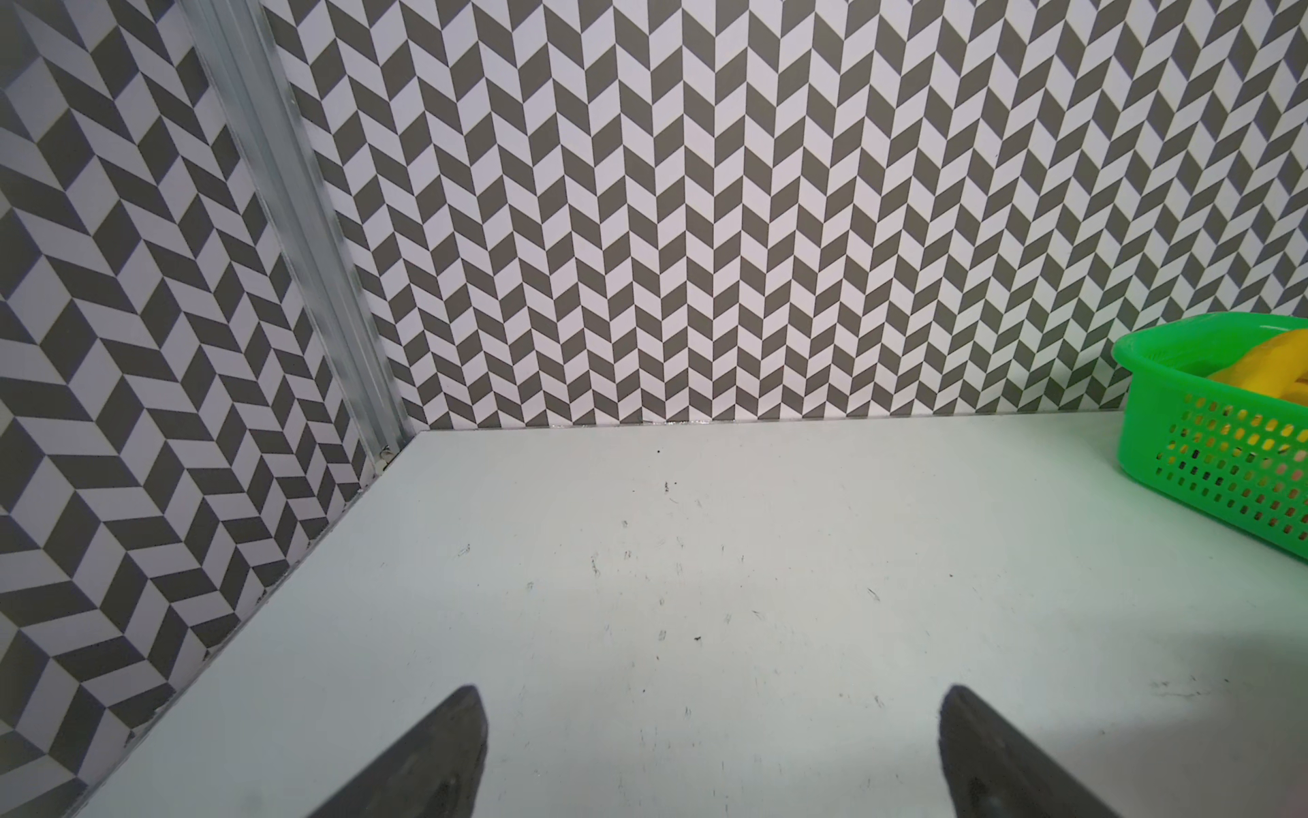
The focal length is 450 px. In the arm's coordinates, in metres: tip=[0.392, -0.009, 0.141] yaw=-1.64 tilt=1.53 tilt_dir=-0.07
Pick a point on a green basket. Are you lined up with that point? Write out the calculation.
Green basket: pixel (1215, 444)
Going straight down, the gripper lands: below the image
Offset right in the image ~ 0.372 m
Offset up in the image ~ 0.232 m
Image right, in the arm's axes = (cos(yaw), sin(yaw)) = (cos(-1.64), sin(-1.64)) = (-0.069, -0.998)
Image up, in the arm's axes = (-sin(yaw), cos(yaw)) = (0.998, -0.069)
Move = offset right * image right + offset up * image up = 0.372 * (-0.069, -0.998) + 0.232 * (0.998, -0.069) = (0.206, -0.387) m
New position = tip + move = (0.392, -0.009) + (0.206, -0.387) = (0.598, -0.396) m
Length of the move = sqrt(0.206**2 + (-0.387)**2) = 0.438 m
Lined up (within 0.02 m)? 0.438 >= 0.02, so no
